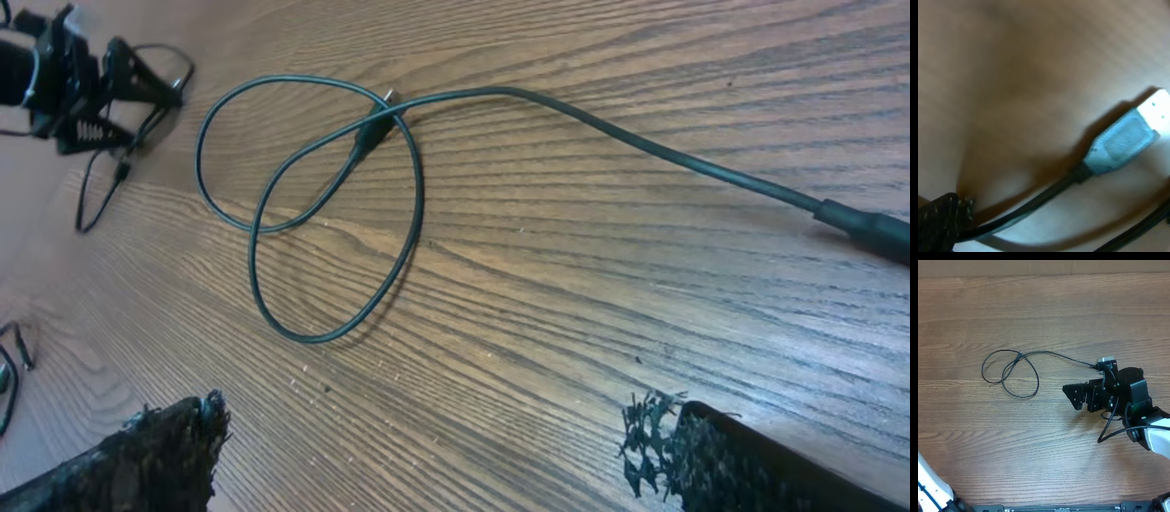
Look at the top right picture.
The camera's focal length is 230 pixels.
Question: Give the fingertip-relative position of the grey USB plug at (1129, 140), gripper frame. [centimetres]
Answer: right: 2.4, up: 2.6 and forward: 1.1

